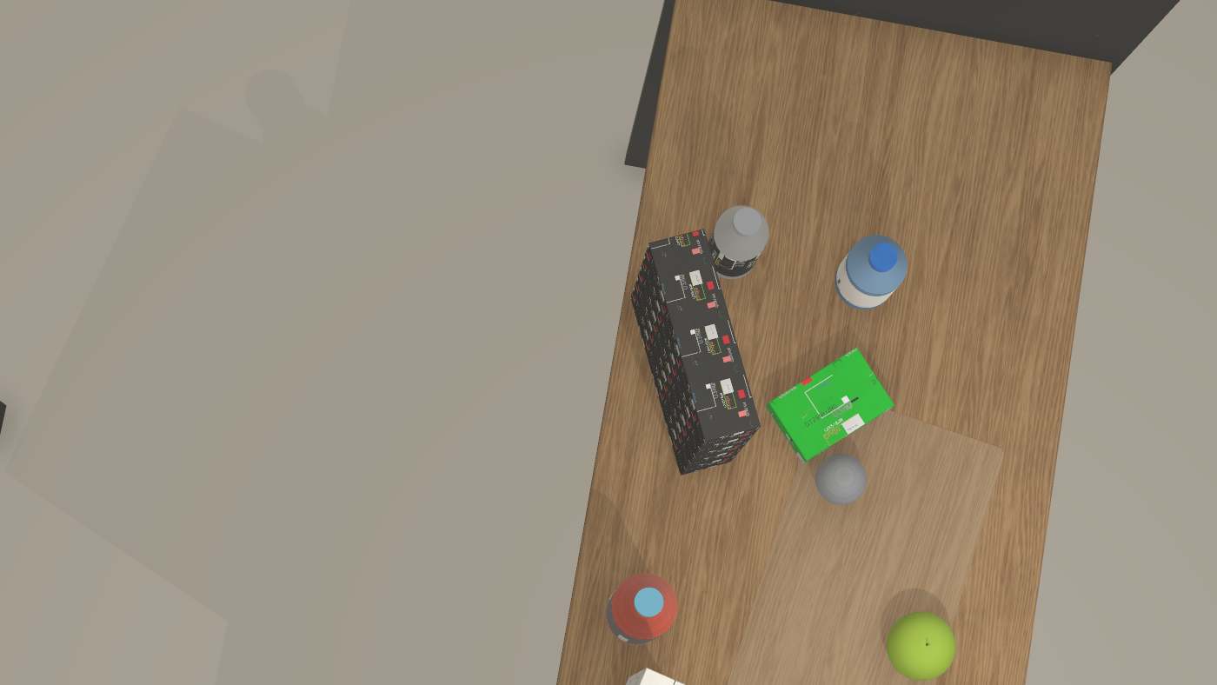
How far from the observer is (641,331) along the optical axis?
2.777 metres

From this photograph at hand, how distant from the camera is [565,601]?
3.613m

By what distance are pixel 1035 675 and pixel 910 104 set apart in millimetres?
1130

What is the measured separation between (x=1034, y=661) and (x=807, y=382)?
1.059 metres

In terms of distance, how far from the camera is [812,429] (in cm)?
274.6

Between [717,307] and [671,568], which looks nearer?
[717,307]

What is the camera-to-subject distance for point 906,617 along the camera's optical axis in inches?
106.33

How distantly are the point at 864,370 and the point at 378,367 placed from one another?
1095 mm

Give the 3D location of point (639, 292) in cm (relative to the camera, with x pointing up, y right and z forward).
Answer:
(5.5, 3.4, 269.5)

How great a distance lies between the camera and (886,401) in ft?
9.042

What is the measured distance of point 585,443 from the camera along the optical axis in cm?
365.4

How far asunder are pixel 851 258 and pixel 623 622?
18.84 inches

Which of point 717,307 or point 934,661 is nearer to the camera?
point 717,307

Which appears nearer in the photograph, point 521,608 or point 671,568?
point 671,568

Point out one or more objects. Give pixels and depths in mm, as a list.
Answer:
- box (693,353): 2484 mm

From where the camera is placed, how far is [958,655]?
274.5 cm

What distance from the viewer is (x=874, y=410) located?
2753mm

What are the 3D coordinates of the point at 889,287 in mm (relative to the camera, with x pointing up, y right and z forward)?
(61, 309, 2707)
